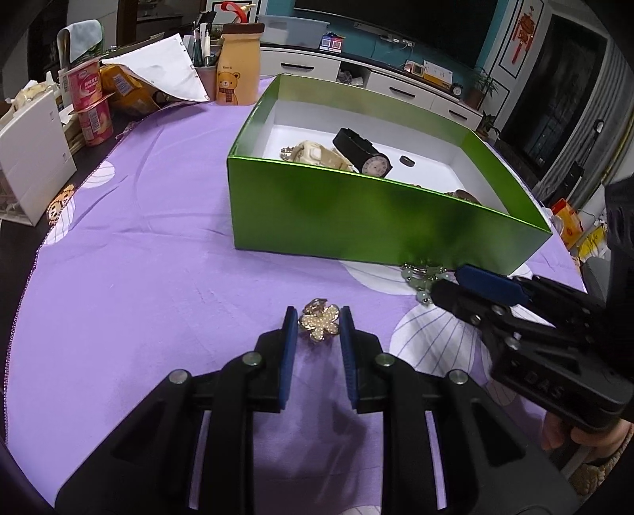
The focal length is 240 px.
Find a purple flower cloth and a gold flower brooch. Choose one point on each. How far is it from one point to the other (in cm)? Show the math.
Purple flower cloth: pixel (139, 277), depth ~ 13.1 cm
Gold flower brooch: pixel (319, 325), depth ~ 11.7 cm
Gap in the image plane ~ 12.1 cm
Depth gap = 13.1 - 11.7 = 1.4 cm
Total distance = sqrt(gap in the image plane**2 + depth gap**2) = sqrt(12.1**2 + 1.4**2) = 12.2 cm
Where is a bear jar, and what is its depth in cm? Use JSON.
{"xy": [238, 65], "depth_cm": 26.1}
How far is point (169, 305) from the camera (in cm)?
12.7
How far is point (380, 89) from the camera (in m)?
1.522
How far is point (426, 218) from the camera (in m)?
0.138
